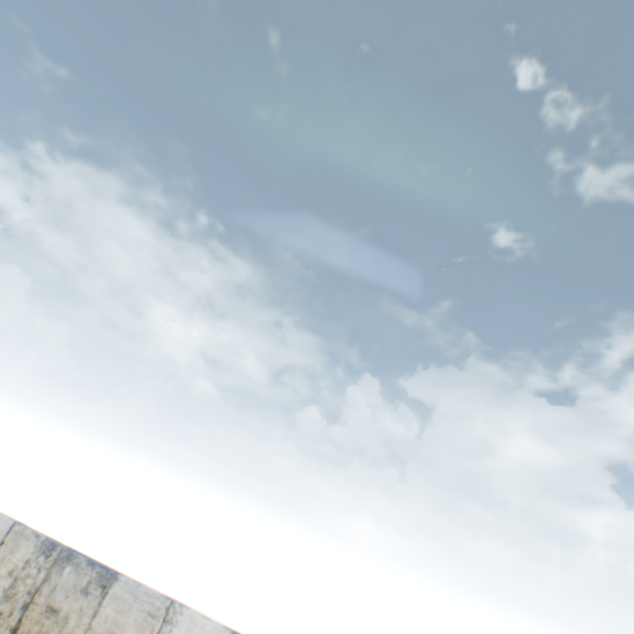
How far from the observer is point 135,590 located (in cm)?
666

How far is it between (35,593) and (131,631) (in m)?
2.01

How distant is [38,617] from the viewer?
257 inches

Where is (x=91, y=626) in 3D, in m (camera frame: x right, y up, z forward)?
(-3.94, -5.39, 6.43)

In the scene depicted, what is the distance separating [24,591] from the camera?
6.75 m

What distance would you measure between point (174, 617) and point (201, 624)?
1.62 feet

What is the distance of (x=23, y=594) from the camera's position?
265 inches

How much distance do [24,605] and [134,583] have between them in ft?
6.49

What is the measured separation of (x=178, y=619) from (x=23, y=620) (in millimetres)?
2797

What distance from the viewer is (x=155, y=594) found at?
6.62m

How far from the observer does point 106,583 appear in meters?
6.74

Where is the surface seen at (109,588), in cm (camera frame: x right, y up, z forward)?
(-380, -493, 670)

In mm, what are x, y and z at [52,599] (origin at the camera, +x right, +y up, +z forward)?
(-4800, -5106, 6657)

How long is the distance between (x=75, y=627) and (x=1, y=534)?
2468 millimetres

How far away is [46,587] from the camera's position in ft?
22.2

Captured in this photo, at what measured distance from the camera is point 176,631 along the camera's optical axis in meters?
6.33

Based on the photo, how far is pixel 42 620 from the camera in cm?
651

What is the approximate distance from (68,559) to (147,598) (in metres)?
1.77
